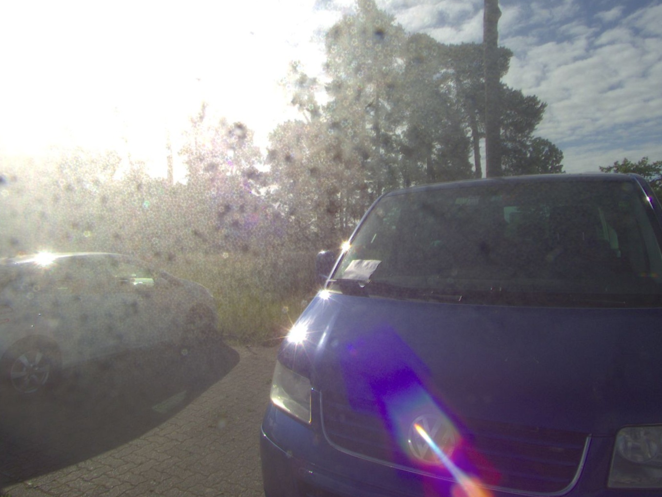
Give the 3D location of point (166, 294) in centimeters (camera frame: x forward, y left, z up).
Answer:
(647, 229, -61)

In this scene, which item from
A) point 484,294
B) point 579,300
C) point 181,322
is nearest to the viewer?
point 579,300

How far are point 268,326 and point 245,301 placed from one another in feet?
6.28

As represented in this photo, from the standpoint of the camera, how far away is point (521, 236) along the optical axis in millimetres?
5162

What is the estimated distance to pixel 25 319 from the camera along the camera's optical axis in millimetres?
4742

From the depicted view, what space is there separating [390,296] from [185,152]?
6467 centimetres

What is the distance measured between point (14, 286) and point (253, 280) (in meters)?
6.47

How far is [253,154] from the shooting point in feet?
191

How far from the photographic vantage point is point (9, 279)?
4676 millimetres

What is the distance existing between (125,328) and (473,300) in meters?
4.84

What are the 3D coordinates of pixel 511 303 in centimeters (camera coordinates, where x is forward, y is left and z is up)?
(215, -77, -23)

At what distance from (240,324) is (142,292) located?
1.78 m

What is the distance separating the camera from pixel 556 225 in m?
3.38

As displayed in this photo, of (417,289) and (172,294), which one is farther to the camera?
(172,294)

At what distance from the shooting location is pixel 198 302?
6978mm

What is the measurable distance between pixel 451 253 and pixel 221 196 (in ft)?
203

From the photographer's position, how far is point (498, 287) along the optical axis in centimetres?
235

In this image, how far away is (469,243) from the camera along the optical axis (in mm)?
3717

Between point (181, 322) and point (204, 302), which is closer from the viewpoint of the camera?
point (181, 322)

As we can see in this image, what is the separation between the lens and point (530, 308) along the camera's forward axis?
2101mm

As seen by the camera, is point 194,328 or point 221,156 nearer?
point 194,328

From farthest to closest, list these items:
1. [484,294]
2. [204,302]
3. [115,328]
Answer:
[204,302] → [115,328] → [484,294]

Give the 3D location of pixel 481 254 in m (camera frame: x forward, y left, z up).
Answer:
(3.56, -1.07, -0.04)
